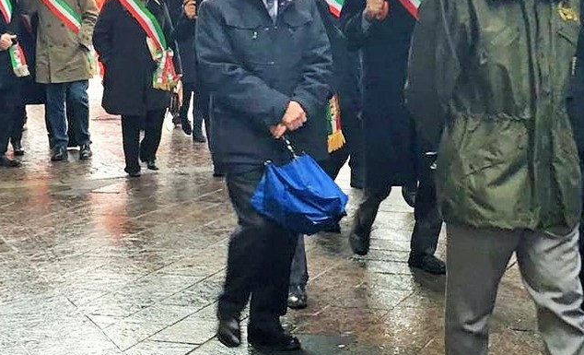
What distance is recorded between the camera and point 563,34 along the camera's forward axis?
4.12 meters

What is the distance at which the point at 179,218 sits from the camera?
869cm

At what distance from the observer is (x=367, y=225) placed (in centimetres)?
744

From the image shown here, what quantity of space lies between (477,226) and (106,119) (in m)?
12.2

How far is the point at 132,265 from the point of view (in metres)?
7.20

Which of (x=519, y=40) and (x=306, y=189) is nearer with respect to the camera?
(x=519, y=40)

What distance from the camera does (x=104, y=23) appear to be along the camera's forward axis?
433 inches

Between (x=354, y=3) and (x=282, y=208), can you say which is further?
(x=354, y=3)

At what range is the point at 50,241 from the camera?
787cm

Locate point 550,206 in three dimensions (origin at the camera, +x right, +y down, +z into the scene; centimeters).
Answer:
(82, 9, 407)

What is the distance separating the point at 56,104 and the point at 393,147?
550cm

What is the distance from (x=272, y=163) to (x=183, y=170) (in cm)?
587

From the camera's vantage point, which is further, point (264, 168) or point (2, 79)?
point (2, 79)

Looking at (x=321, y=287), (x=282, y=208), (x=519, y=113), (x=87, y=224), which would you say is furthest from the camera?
(x=87, y=224)

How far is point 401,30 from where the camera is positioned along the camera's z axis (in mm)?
7037

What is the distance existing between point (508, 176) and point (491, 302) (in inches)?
18.0

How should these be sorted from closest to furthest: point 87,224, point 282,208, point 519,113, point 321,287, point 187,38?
point 519,113
point 282,208
point 321,287
point 87,224
point 187,38

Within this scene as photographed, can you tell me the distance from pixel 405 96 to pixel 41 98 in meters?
8.39

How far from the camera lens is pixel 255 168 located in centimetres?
542

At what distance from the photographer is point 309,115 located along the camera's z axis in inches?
215

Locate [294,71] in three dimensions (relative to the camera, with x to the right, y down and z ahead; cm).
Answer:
(1, -46, 550)

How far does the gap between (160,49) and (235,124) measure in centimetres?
573

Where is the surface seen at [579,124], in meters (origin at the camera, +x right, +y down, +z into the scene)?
(1.19, -0.22, 5.27)
